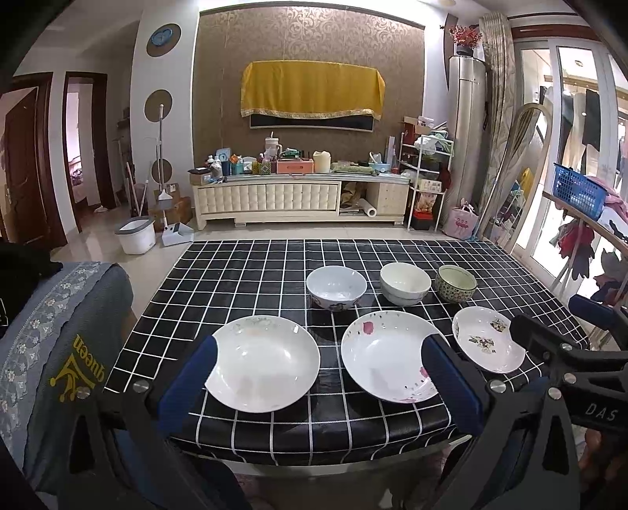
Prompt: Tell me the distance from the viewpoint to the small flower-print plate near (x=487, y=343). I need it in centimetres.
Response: 36.1 cm.

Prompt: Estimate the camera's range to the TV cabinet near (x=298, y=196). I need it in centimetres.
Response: 173.8 cm.

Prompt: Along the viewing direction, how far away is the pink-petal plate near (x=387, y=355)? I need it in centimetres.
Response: 35.7 cm.

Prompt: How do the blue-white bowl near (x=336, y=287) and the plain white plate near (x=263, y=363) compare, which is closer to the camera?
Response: The plain white plate.

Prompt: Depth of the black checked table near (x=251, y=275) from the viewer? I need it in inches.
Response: 21.4 in.

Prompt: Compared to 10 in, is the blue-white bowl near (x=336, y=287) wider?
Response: No.

